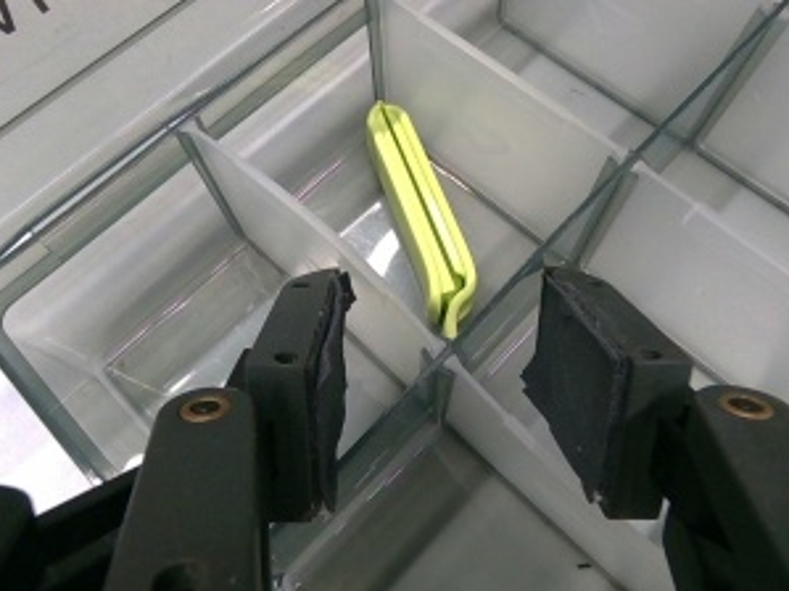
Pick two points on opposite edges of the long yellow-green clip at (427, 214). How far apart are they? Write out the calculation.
True size: about 1.2 cm
Opposite edges: (396, 226), (448, 207)
Apparent size = sqrt((448 - 396)^2 + (226 - 207)^2) = 55 px
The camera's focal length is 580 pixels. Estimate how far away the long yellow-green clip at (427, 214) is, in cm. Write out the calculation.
Depth = focal length * true size / apparent size = 580 * 1.2 / 55 = 12.7 cm
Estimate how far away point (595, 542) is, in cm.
10.4
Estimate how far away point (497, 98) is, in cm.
11.2
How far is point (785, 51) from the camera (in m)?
0.114
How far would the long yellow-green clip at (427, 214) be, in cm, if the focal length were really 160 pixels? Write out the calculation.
Depth = focal length * true size / apparent size = 160 * 1.2 / 55 = 3.5 cm
